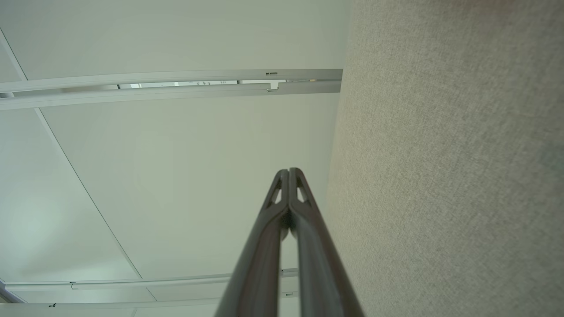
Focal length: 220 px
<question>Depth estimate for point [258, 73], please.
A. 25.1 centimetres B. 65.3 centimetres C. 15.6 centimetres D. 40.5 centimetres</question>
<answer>B</answer>
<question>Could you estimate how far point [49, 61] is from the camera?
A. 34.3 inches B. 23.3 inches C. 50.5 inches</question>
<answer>B</answer>
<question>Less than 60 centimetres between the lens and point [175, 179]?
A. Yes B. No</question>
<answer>B</answer>
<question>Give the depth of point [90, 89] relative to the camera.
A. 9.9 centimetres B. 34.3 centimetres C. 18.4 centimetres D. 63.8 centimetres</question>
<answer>D</answer>
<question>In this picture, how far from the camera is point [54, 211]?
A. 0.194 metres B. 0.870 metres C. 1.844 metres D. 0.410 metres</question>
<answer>B</answer>
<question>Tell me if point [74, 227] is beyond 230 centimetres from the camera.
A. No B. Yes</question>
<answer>A</answer>
